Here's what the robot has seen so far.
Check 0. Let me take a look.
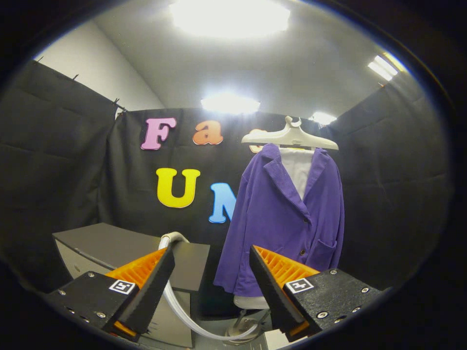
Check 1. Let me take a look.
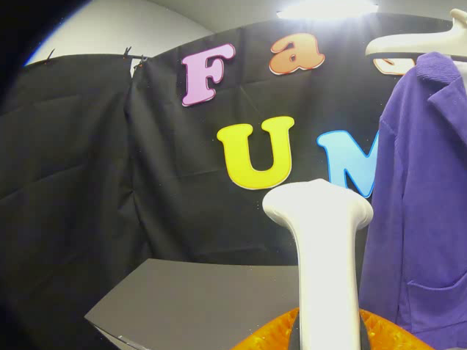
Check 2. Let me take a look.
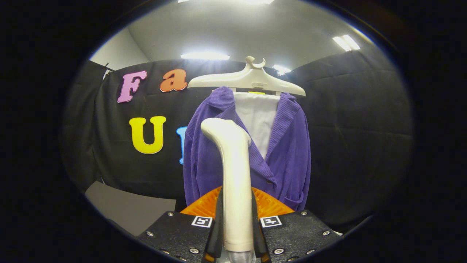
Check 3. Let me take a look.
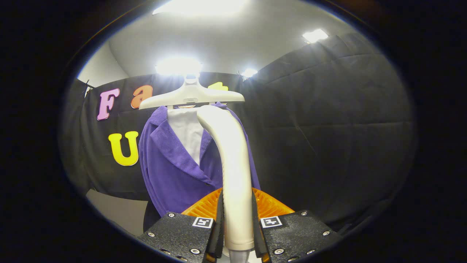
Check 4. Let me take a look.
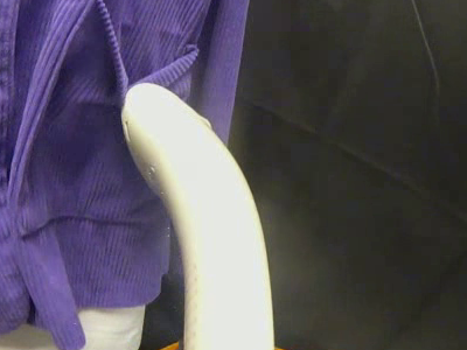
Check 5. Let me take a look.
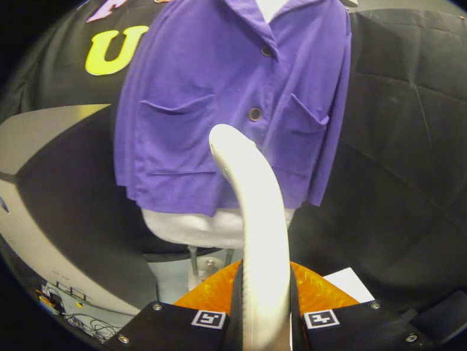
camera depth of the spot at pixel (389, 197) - 43.8 cm
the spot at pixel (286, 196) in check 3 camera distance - 70.1 cm
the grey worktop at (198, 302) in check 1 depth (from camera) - 38.5 cm
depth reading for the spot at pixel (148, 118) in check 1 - 102.9 cm
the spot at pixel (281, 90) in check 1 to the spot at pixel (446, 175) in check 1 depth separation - 69.9 cm
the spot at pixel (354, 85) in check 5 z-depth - 56.7 cm
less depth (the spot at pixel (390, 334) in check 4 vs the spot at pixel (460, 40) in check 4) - the spot at pixel (460, 40) in check 4
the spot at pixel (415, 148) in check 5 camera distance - 35.7 cm
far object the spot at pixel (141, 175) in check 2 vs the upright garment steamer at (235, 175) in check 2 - the spot at pixel (141, 175) in check 2
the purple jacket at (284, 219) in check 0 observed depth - 44.5 cm
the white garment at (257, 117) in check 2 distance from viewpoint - 29.5 cm
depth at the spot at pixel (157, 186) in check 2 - 71.4 cm
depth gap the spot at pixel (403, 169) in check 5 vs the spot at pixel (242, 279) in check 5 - 29.2 cm
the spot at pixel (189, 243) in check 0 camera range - 51.4 cm
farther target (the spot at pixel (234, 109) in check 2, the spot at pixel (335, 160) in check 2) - the spot at pixel (335, 160) in check 2
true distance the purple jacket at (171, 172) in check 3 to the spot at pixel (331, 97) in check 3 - 71.6 cm
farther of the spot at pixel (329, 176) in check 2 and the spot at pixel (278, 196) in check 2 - the spot at pixel (329, 176) in check 2
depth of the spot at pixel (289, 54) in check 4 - 65.5 cm
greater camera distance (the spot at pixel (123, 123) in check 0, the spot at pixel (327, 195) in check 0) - the spot at pixel (123, 123) in check 0
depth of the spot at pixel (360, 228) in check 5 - 52.7 cm
